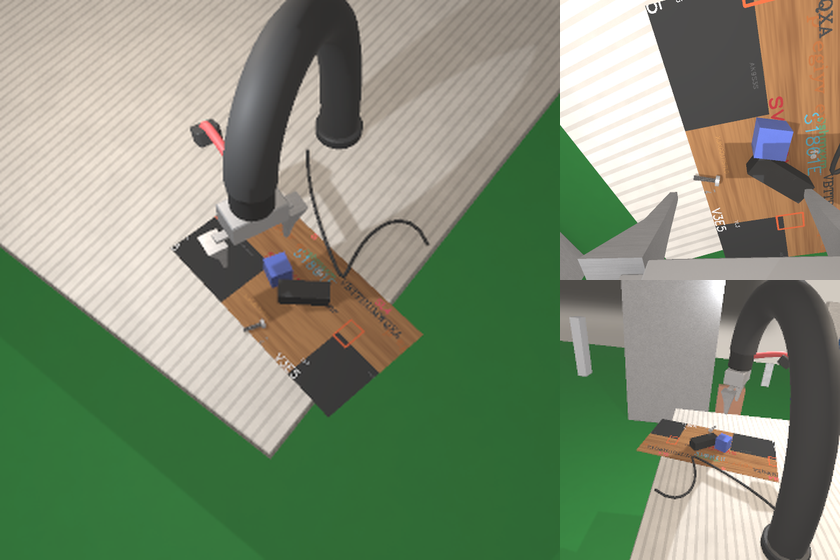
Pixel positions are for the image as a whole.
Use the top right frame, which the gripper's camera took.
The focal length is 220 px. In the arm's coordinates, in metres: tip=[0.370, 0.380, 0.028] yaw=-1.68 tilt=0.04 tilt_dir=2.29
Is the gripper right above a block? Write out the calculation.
Block: pixel (780, 177)
Spot straight below the gripper: (737, 136)
Gap right in the image ≈ 0.054 m
Gap up in the image ≈ -0.047 m
Image right, in the arm's axes = (cos(yaw), sin(yaw)) = (cos(-1.68), sin(-1.68)) = (-0.109, -0.994)
Image up, in the arm's axes = (-sin(yaw), cos(yaw)) = (0.994, -0.109)
Move = gap right × image right + gap up × image up = 0.054 × (-0.109, -0.994) + (-0.047) × (0.994, -0.109) = (-0.053, -0.049) m
Goal = tip + move = (0.370, 0.380) + (-0.053, -0.049) = (0.317, 0.331) m
Length of the move = √((-0.053)² + (-0.049)²) = 0.072 m
Lined up (within 0.02 m)? 0.072 ≥ 0.02, so no
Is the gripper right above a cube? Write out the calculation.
Cube: pixel (771, 139)
Spot straight below the gripper: (737, 136)
Gap right in the image ≈ 0.038 m
Gap up in the image ≈ 0.011 m
Image right, in the arm's axes = (cos(yaw), sin(yaw)) = (cos(-1.68), sin(-1.68)) = (-0.109, -0.994)
Image up, in the arm's axes = (-sin(yaw), cos(yaw)) = (0.994, -0.109)
Move = gap right × image right + gap up × image up = 0.038 × (-0.109, -0.994) + 0.011 × (0.994, -0.109) = (0.007, -0.039) m
Goal = tip + move = (0.370, 0.380) + (0.007, -0.039) = (0.377, 0.341) m
Length of the move = √(0.007² + (-0.039)²) = 0.040 m
Lined up (within 0.02 m)? 0.040 ≥ 0.02, so no
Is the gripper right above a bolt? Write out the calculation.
Bolt: pixel (708, 179)
Spot straight below the gripper: (737, 136)
Gap right in the image ≈ -0.041 m
Gap up in the image ≈ -0.060 m
Image right, in the arm's axes = (cos(yaw), sin(yaw)) = (cos(-1.68), sin(-1.68)) = (-0.109, -0.994)
Image up, in the arm's axes = (-sin(yaw), cos(yaw)) = (0.994, -0.109)
Move = gap right × image right + gap up × image up = -0.041 × (-0.109, -0.994) + (-0.060) × (0.994, -0.109) = (-0.055, 0.047) m
Goal = tip + move = (0.370, 0.380) + (-0.055, 0.047) = (0.315, 0.427) m
Length of the move = √((-0.055)² + 0.047²) = 0.072 m
Lined up (within 0.02 m)? 0.072 ≥ 0.02, so no
